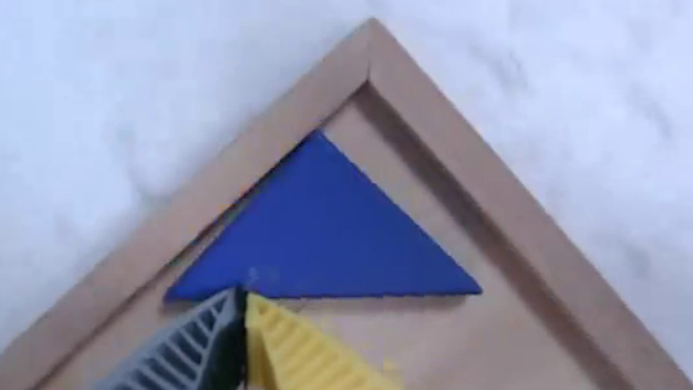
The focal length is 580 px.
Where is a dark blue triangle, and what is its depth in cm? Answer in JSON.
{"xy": [325, 235], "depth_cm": 12.8}
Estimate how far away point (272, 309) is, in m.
0.122
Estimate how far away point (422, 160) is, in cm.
13.0
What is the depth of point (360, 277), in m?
0.128
